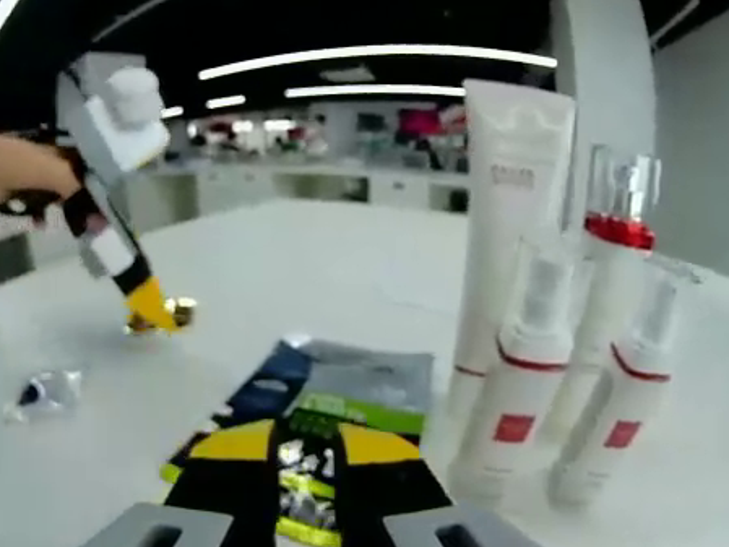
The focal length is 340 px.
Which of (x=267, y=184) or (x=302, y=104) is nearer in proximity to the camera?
(x=267, y=184)

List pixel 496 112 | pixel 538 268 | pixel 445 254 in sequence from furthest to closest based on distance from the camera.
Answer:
1. pixel 445 254
2. pixel 496 112
3. pixel 538 268

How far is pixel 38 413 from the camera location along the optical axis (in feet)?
0.450

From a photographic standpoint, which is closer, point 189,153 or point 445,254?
point 445,254

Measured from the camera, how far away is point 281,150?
3693mm

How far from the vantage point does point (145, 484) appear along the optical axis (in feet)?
0.403

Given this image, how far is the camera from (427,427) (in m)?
0.187

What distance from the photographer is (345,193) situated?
232.7cm

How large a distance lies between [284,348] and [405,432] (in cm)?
11.9

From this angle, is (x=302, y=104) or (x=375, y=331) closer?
(x=375, y=331)

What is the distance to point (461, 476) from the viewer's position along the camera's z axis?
0.451 feet

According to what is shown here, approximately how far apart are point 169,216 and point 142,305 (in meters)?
3.030

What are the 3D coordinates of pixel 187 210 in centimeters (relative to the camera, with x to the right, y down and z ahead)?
(-156.4, -57.7, 275.2)

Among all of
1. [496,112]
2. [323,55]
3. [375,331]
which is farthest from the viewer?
[323,55]

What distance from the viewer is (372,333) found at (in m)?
0.288

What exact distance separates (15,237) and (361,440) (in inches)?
78.60

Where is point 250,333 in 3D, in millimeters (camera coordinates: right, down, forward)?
(-95, 51, 276)

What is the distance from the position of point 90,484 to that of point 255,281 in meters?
0.294

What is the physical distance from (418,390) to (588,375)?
0.110 metres

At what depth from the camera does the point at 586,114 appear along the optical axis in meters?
1.668

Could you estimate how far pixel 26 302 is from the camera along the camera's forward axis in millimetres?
269

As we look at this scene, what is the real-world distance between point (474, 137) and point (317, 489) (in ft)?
0.610

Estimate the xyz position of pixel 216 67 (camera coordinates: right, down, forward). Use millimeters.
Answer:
(-1698, -2542, 3365)
